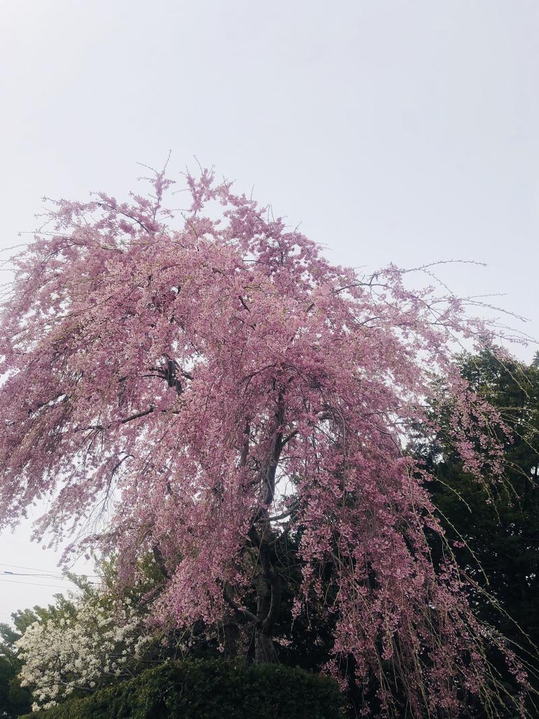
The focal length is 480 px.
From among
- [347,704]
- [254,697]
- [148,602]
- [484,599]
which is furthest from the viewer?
[484,599]

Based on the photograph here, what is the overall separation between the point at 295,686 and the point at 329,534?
251cm

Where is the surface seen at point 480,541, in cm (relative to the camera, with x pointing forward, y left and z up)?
(1211, -537, -464)

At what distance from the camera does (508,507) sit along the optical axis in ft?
40.3

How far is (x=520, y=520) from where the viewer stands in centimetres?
1191

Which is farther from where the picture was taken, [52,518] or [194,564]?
[52,518]

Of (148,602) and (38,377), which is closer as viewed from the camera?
(38,377)

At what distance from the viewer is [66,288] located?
222 inches

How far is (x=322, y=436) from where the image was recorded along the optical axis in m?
4.74

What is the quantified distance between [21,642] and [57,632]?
1327mm

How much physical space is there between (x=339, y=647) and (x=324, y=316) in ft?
10.9

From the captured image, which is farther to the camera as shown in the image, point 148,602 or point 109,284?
point 148,602

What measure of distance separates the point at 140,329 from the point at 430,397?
3114mm

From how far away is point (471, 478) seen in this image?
1211 centimetres

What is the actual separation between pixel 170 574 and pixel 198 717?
7.47 ft

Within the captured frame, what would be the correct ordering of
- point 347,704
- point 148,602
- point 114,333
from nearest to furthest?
point 114,333
point 347,704
point 148,602

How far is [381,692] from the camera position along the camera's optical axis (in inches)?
225

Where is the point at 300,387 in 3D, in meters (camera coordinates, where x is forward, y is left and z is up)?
(4.66, -0.31, -0.27)

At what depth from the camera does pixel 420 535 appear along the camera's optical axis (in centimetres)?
447

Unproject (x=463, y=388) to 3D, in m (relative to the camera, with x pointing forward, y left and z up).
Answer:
(4.78, -1.96, -0.29)

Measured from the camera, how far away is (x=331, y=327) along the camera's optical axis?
5.36 metres

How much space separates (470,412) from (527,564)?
337 inches

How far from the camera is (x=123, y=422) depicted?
6.06 metres
